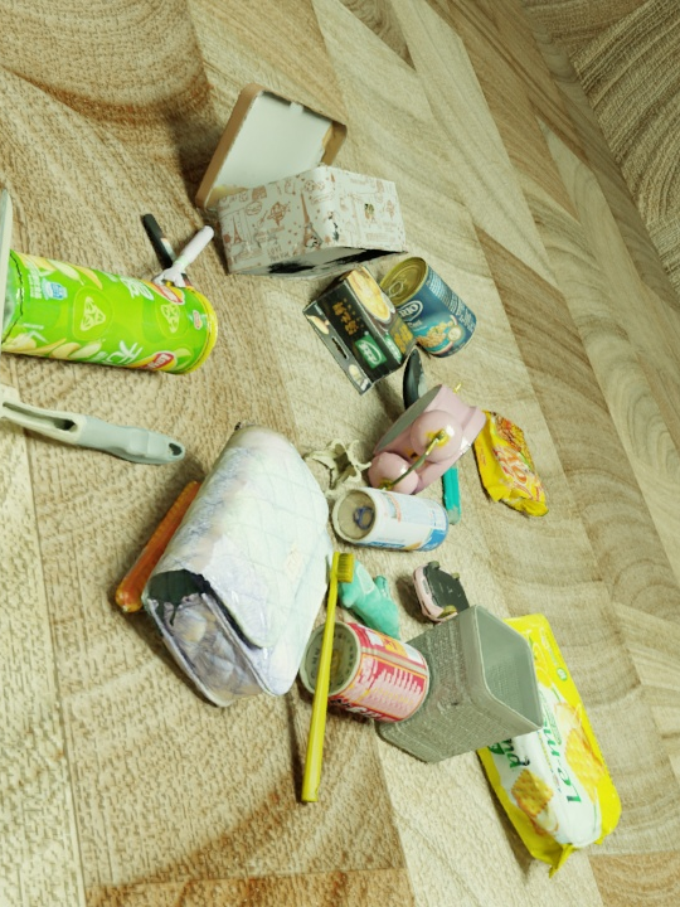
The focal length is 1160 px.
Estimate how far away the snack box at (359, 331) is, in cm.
126.6
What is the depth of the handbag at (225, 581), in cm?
84.5
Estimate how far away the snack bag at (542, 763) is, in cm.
111.0
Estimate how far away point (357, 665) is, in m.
0.89
